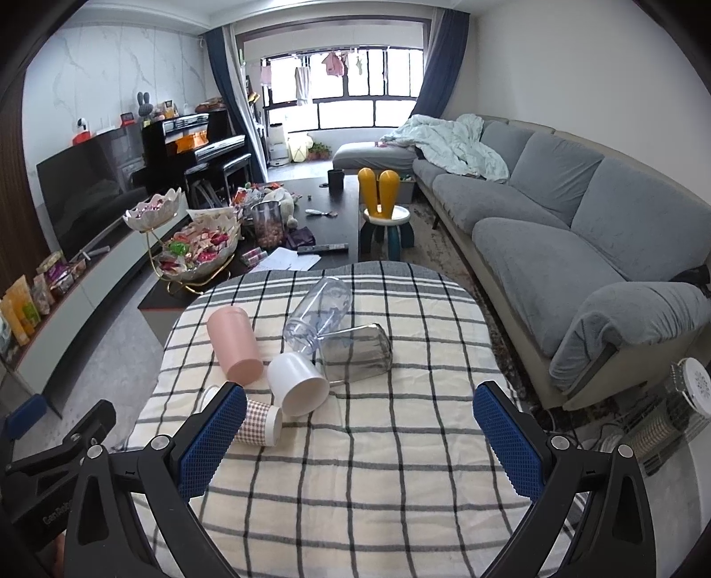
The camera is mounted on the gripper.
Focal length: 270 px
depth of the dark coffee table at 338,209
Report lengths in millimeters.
Close to 1120 millimeters.
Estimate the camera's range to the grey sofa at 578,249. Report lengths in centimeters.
About 84.1 centimeters.
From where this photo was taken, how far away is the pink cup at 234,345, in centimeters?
Around 35.3 centimeters.
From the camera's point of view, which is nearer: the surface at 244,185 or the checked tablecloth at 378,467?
The checked tablecloth at 378,467 is closer.
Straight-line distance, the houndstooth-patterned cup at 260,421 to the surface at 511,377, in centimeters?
My estimate is 94.5 centimeters.
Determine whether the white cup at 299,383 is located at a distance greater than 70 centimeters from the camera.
no
